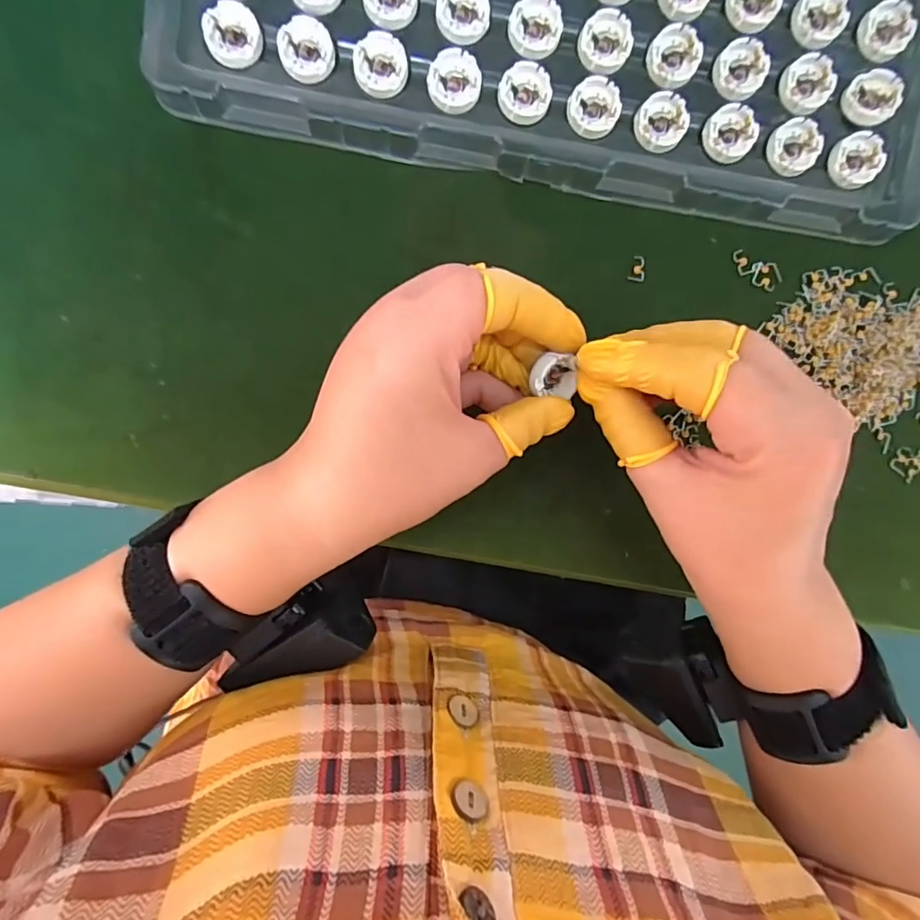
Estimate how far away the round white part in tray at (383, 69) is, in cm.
22.3
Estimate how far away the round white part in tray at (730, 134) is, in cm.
23.7
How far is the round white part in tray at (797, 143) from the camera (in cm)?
23.9
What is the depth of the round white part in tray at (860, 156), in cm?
24.2
